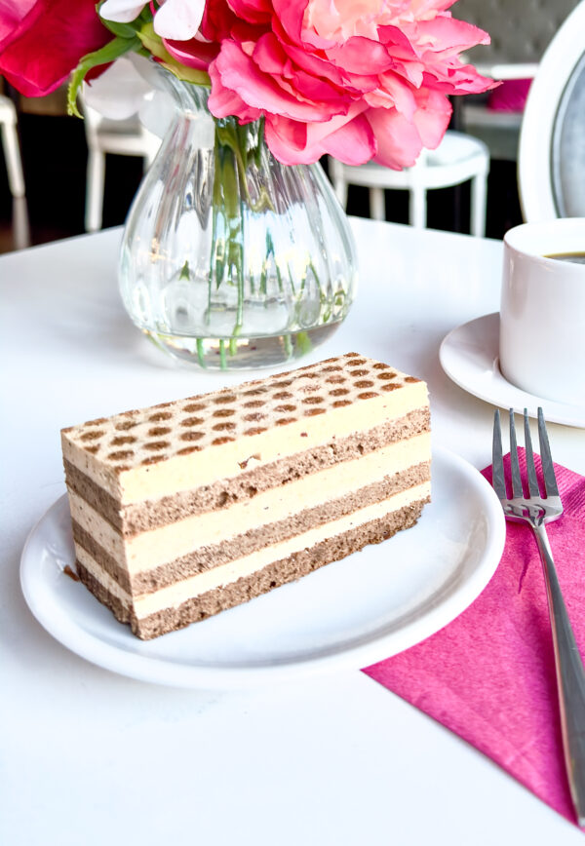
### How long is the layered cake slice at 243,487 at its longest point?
Lengthwise, the layered cake slice at 243,487 comes in at around 12.8 cm.

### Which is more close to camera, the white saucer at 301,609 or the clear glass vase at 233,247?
Of the white saucer at 301,609 and the clear glass vase at 233,247, the one in front from the camera's view is the white saucer.

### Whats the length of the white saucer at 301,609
Judging from the image, the white saucer at 301,609 is about 15.0 cm long.

